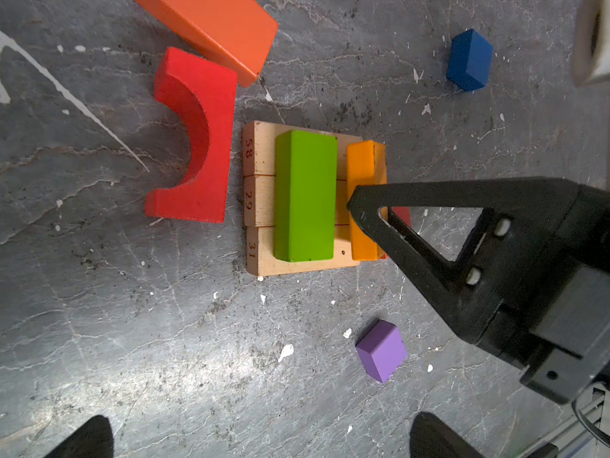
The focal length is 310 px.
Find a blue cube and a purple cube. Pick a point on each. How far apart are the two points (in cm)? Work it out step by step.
Blue cube: pixel (469, 59), depth ~ 22.7 cm
Purple cube: pixel (380, 348), depth ~ 21.6 cm
Difference in the image plane ~ 20.9 cm
Depth difference = 22.7 - 21.6 = 1.1 cm
Distance = sqrt(difference in the image plane**2 + depth difference**2) = sqrt(20.9**2 + 1.1**2) = 20.9 cm
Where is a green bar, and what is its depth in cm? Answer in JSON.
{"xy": [304, 195], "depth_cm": 15.4}
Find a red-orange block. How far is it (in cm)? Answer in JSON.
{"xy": [218, 29], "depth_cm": 13.8}
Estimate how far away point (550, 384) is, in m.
0.11
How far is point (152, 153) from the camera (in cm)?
14.5
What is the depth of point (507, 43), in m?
0.28
